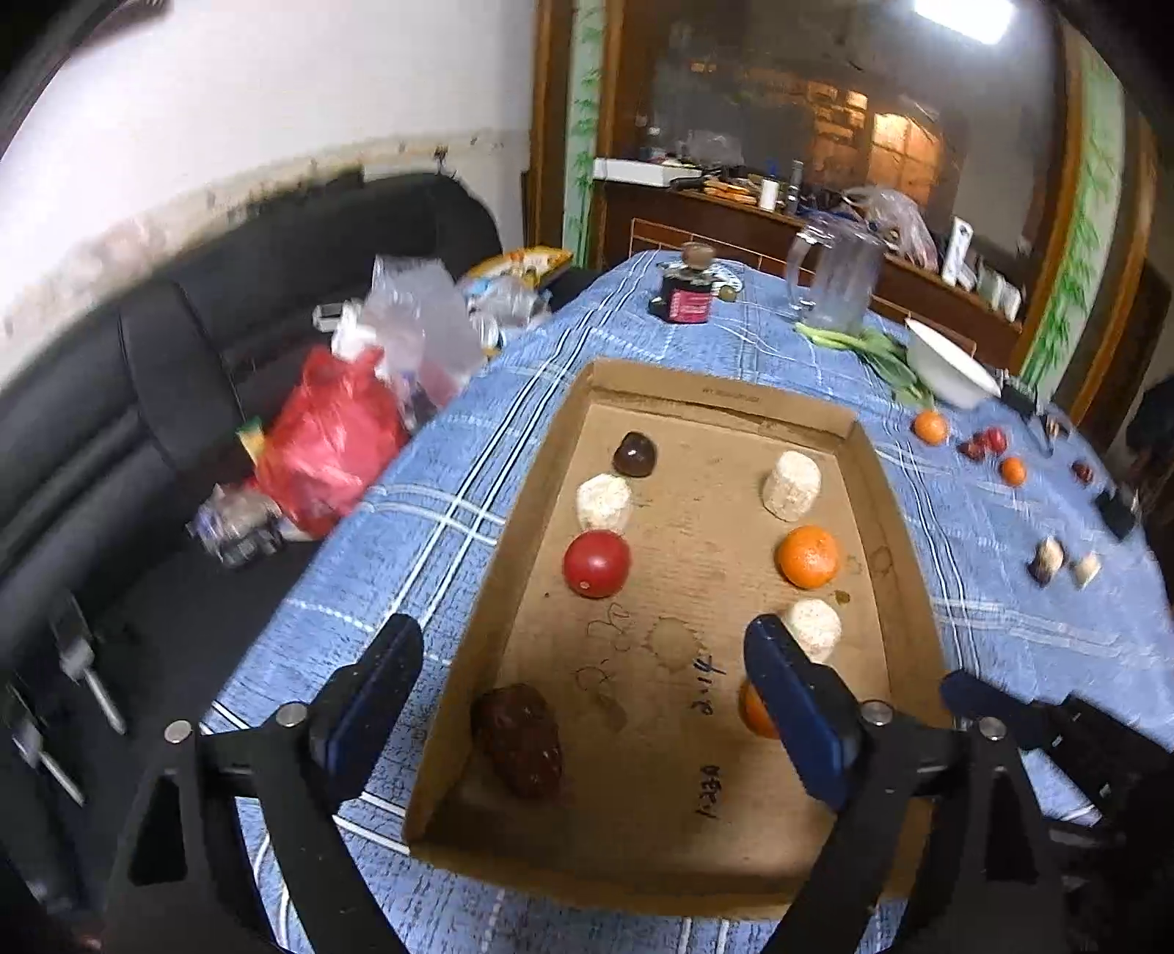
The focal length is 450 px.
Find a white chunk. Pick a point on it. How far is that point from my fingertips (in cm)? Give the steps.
Where the fingertips would meet: pixel (584, 612), depth ≈ 13.1 cm
White chunk: pixel (604, 503), depth ≈ 22.4 cm
Ahead = object depth − fingertip depth = 22.4 − 13.1 = 9.3 cm
Right of the fingertips ≈ 1.0 cm
Down from the fingertips ≈ -3.0 cm
Total distance = √(ahead² + right² + down²) = √(9.3² + 1.0² + (-3.0)²) = 9.8 cm
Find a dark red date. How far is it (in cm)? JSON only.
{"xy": [518, 742], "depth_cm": 13.8}
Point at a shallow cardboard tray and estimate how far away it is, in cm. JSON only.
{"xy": [723, 401], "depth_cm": 30.3}
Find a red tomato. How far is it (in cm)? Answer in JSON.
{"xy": [596, 563], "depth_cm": 19.4}
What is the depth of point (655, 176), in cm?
92.7
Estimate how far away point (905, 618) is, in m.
0.186
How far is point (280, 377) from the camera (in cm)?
73.5
